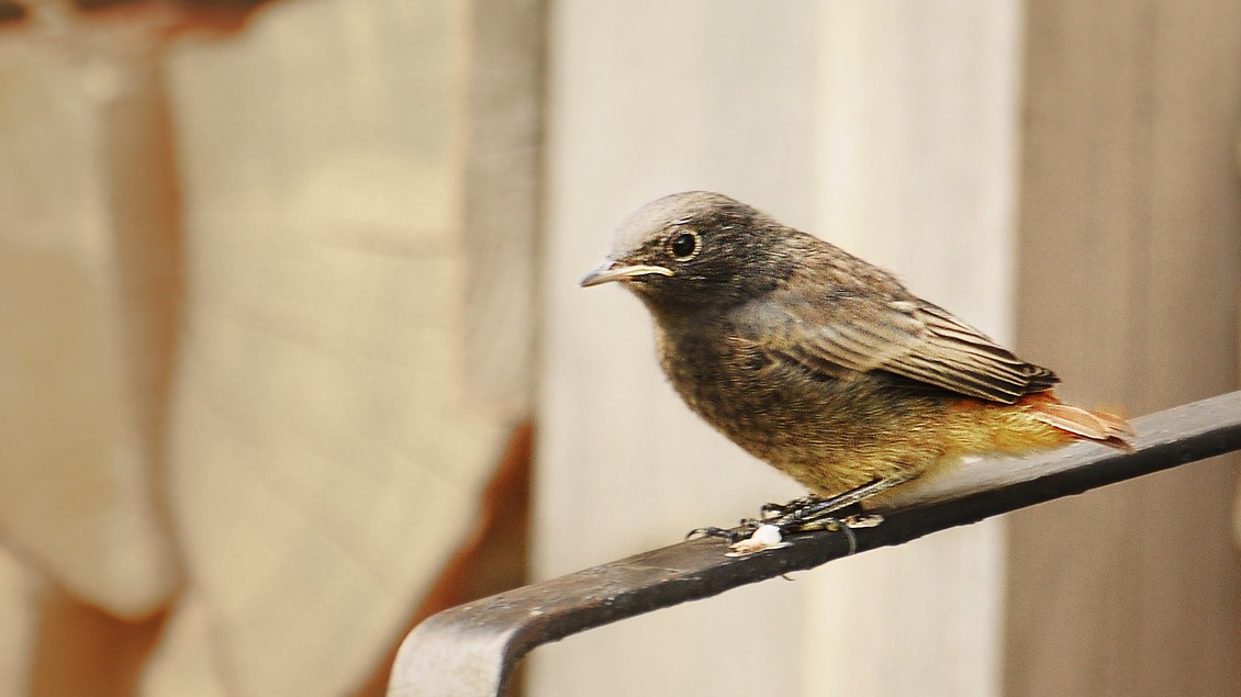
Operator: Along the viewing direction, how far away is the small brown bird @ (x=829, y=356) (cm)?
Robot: 47.2
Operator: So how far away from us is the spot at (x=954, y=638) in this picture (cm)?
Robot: 70.8
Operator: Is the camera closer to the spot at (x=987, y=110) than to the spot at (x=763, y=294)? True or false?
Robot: False.
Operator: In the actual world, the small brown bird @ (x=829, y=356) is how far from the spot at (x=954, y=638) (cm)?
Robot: 26.0
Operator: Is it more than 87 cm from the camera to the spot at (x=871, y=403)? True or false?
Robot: False.
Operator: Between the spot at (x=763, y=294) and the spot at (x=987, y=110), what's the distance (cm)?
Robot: 24.0
